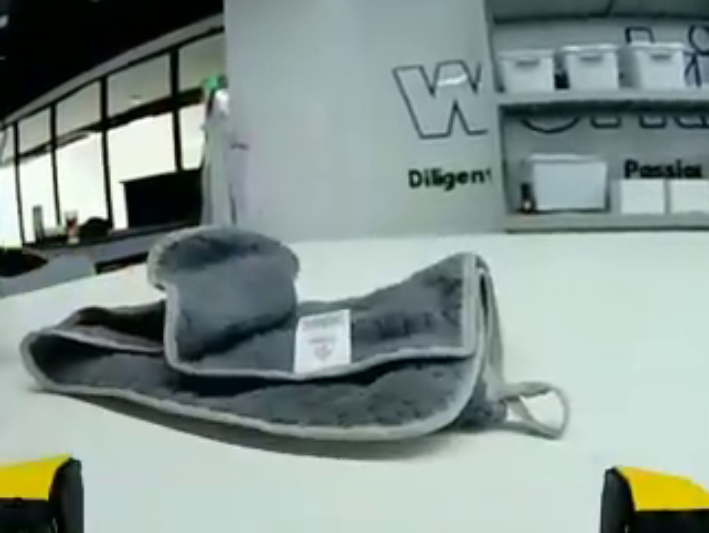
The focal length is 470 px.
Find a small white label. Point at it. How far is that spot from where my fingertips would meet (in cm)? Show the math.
Where the fingertips would meet: at (369, 448), depth ~ 12.8 cm
Small white label: at (323, 341), depth ~ 25.5 cm
Ahead = object depth - fingertip depth = 25.5 - 12.8 = 12.7 cm
Right of the fingertips ~ -1.5 cm
Down from the fingertips ~ -0.9 cm
Distance = sqrt(ahead**2 + right**2 + down**2) = sqrt(12.7**2 + (-1.5)**2 + (-0.9)**2) = 12.8 cm
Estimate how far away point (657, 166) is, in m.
2.16
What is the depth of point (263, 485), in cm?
18.1
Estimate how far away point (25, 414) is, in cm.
24.7
